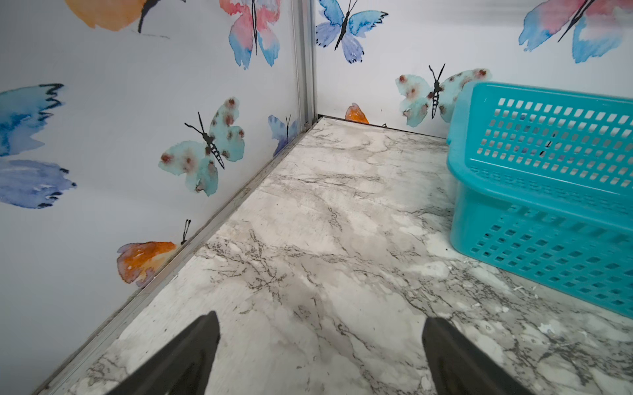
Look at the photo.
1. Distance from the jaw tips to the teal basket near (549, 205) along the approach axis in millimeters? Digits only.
64
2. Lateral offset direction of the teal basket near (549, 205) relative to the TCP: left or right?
right
